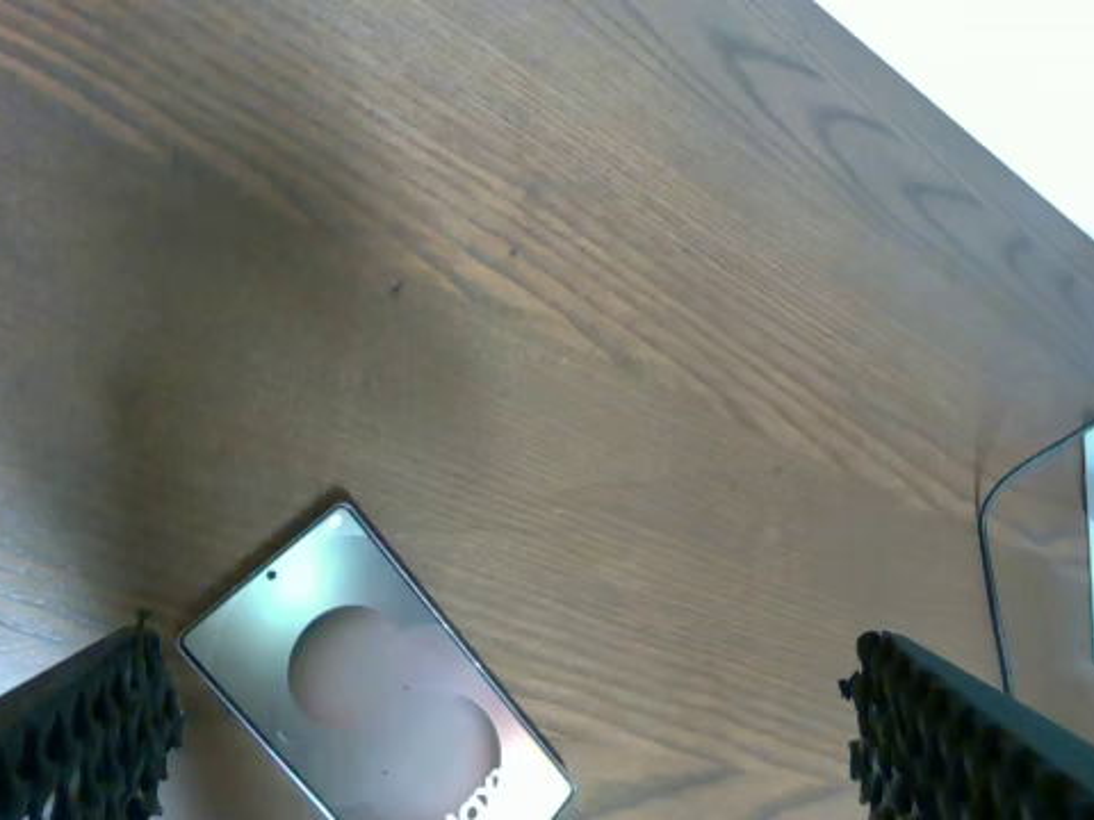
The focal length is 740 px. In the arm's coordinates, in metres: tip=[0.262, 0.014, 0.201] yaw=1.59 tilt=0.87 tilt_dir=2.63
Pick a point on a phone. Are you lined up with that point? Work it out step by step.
Phone: pixel (340, 668)
Where the gripper would land, going straight down: (231, 627)
Error right in the picture ~ 0.043 m
Error up in the picture ~ -0.016 m
Picture right, in the arm's axes = (cos(yaw), sin(yaw)) = (cos(1.59), sin(1.59)) = (-0.019, 1.000)
Picture up, in the arm's axes = (-sin(yaw), cos(yaw)) = (-1.000, -0.019)
Move = error right * picture right + error up * picture up = 0.043 * (-0.019, 1.000) + (-0.016) * (-1.000, -0.019) = (0.015, 0.043) m
Target = tip + move = (0.262, 0.014) + (0.015, 0.043) = (0.277, 0.057) m
Distance to move = sqrt(0.015**2 + 0.043**2) = 0.046 m
Lined up (within 0.02 m)? 0.046 >= 0.02, so no
